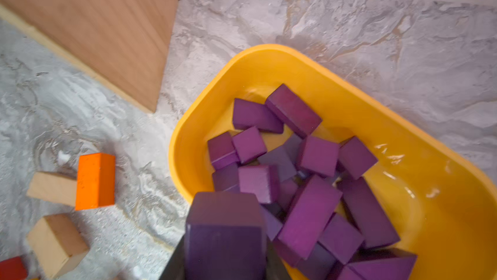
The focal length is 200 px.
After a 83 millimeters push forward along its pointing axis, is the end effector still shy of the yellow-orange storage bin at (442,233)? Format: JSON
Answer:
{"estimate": false}
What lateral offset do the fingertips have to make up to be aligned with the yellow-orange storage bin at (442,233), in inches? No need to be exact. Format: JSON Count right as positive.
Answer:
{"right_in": 7}
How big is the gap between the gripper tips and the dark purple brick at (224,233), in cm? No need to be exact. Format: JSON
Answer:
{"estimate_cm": 3}
